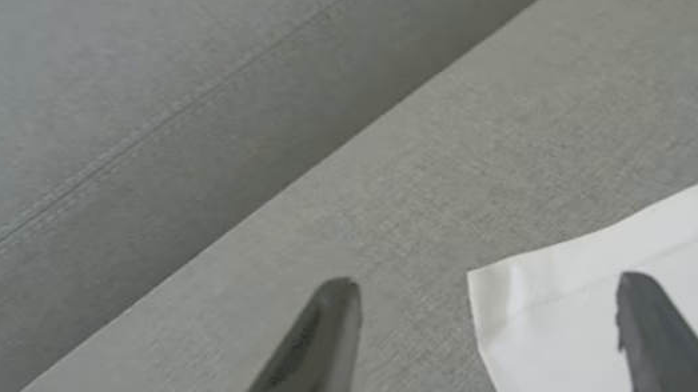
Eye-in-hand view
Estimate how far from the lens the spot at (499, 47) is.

approx. 28.2 cm

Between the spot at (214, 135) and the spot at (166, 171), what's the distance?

approx. 3.1 cm

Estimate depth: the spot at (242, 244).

approx. 26.0 cm

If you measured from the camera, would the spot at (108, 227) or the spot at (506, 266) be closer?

the spot at (506, 266)

